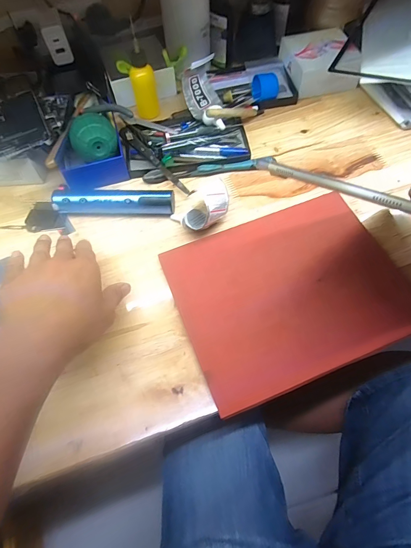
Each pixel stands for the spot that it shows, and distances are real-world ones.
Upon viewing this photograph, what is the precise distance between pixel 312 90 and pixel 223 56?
0.157 metres

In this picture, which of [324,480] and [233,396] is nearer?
[233,396]

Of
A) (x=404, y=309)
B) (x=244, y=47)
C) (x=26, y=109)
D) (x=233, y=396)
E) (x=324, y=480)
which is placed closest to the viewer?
(x=233, y=396)

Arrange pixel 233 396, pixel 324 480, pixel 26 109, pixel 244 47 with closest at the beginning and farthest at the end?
1. pixel 233 396
2. pixel 26 109
3. pixel 244 47
4. pixel 324 480

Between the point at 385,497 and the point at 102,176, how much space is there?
22.29 inches

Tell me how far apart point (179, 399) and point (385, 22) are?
0.590m

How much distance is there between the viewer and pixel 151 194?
40.0 centimetres

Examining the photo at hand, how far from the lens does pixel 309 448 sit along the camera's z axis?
79.7 centimetres

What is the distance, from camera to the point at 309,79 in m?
0.486

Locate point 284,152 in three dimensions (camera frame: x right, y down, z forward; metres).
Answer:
(0.114, -0.175, 0.467)

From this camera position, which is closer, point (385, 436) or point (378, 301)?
point (378, 301)

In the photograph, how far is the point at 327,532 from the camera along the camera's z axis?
1.494ft

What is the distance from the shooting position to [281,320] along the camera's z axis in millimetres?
355

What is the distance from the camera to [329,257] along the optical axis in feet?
1.197

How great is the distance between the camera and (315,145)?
1.541 ft

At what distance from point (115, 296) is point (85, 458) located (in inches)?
5.87

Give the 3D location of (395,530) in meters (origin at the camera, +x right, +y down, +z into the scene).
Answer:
(0.235, 0.317, 0.402)

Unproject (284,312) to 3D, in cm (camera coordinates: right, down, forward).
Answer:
(8.7, 4.3, 35.8)

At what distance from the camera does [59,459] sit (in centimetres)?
29.3

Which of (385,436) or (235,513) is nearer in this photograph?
(235,513)

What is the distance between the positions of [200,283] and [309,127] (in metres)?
0.306

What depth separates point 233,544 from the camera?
0.355 meters

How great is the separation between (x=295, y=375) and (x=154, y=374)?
148mm
